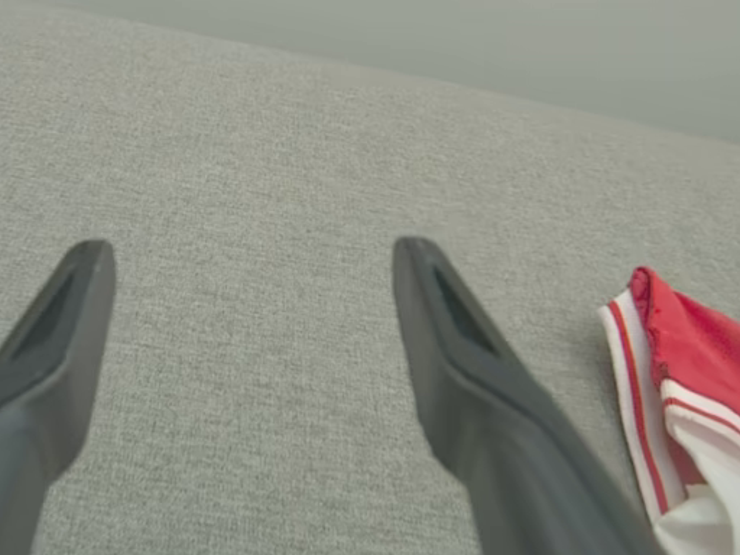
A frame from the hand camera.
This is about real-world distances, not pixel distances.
Tell me how far it is between the spot at pixel column 179, row 455 and the spot at pixel column 55, row 153. Reply in plain English.
Answer:
The 3D distance between the spot at pixel column 179, row 455 and the spot at pixel column 55, row 153 comes to 16.2 centimetres.
what is distance of the spot at pixel column 259, row 492 to the camera
Reply in plain English.
Answer:
In camera coordinates, the spot at pixel column 259, row 492 has a depth of 21.5 centimetres.
Which of the spot at pixel column 610, row 71 and the spot at pixel column 55, row 153 is at the front, depth-wise? Reply in plain English.
Answer:
Between the spot at pixel column 610, row 71 and the spot at pixel column 55, row 153, the lens is nearest to the spot at pixel column 55, row 153.
Less than 20 centimetres from the camera: is that where the spot at pixel column 119, row 113 is?
Answer:
No
How far does the spot at pixel column 12, row 194 lie from the point of view of this shot? Reply in plain English.
Answer:
The photo places the spot at pixel column 12, row 194 at a depth of 26.9 centimetres.
